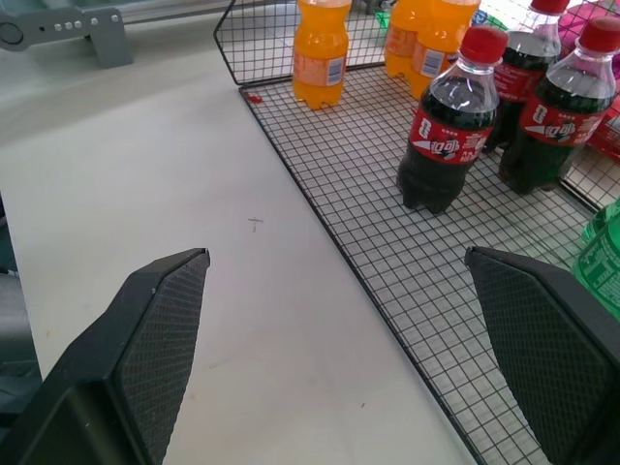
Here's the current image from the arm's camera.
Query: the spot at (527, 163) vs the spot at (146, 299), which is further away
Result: spot at (527, 163)
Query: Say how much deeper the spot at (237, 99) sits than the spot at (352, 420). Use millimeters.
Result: 232
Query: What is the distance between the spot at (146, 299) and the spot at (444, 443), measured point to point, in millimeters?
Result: 234
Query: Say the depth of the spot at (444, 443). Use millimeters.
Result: 235
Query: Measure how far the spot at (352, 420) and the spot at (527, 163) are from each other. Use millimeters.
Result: 289
